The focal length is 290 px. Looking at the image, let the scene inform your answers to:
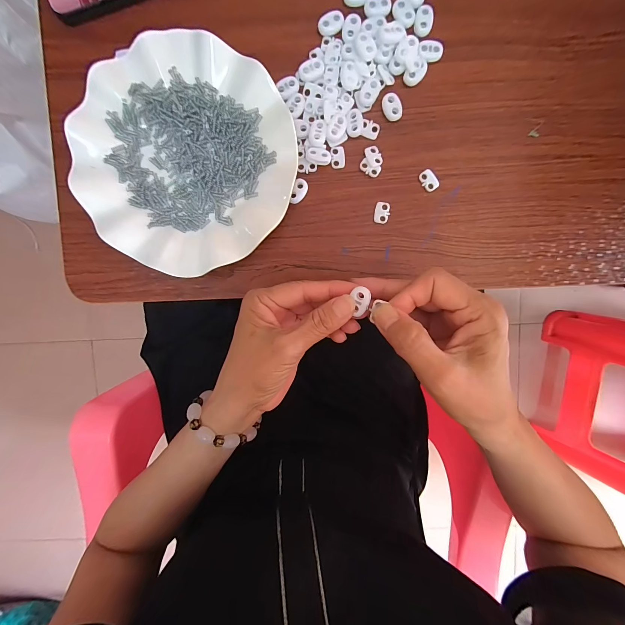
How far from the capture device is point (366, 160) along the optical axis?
0.258m

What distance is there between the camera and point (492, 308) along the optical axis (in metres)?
0.178

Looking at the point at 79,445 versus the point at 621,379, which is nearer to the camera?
the point at 79,445

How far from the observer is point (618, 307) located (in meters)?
0.839

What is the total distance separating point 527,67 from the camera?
25.5 centimetres

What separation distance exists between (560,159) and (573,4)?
13.0 cm

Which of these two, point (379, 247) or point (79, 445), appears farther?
point (79, 445)

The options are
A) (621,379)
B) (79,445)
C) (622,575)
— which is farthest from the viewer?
(621,379)

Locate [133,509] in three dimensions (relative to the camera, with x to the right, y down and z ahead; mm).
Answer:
(-153, 168, 246)

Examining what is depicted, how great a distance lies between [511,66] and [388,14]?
117mm

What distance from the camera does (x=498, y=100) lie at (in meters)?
0.258

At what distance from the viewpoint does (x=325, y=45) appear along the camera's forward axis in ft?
0.824

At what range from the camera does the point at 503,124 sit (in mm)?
258

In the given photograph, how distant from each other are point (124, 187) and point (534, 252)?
1.226 ft

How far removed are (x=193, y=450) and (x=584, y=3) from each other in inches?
19.70

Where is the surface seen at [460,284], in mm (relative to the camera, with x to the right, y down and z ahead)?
(96, -18, 187)

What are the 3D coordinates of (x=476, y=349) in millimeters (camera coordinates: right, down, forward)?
(102, 23, 180)

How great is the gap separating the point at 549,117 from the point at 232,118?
0.282 meters

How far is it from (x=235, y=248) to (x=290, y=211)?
6.1 centimetres

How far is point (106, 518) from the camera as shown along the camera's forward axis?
0.265 metres

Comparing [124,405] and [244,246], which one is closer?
[244,246]

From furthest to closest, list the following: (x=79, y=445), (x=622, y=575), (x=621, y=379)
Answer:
(x=621, y=379) → (x=79, y=445) → (x=622, y=575)

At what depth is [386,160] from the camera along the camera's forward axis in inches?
10.22
